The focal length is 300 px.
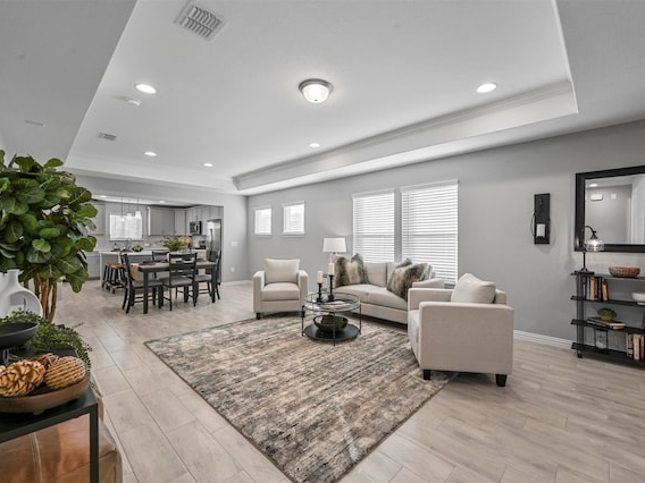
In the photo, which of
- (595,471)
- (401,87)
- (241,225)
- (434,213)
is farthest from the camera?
(241,225)

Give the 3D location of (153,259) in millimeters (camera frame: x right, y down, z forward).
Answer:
(-3887, 407, 7093)

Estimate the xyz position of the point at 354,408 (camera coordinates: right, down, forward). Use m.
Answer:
(0.24, 1.25, 2.23)

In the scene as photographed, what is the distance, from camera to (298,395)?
2421 millimetres

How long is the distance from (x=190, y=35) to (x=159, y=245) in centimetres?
936

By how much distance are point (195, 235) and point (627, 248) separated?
9965 mm

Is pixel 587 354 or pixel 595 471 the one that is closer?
pixel 595 471

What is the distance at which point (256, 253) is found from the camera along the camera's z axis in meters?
8.47

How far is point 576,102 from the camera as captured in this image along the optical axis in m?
2.72

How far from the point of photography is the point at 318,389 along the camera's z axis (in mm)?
2501

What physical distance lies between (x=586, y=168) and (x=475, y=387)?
2827 millimetres

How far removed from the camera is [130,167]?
19.9ft

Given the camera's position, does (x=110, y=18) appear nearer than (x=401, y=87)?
Yes

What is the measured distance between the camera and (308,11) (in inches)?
78.9

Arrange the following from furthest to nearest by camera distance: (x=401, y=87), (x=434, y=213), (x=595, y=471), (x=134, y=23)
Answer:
(x=434, y=213)
(x=401, y=87)
(x=134, y=23)
(x=595, y=471)

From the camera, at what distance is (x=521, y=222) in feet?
12.5

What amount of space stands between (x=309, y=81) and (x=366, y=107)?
87cm

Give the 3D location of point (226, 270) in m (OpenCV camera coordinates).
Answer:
(-2.60, 0.79, 8.29)

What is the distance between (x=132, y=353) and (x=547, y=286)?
4917 mm

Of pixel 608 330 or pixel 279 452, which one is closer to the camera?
pixel 279 452

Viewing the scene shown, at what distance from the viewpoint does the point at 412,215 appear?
4.96m

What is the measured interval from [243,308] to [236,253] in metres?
3.37

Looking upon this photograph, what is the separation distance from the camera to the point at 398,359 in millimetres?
3089
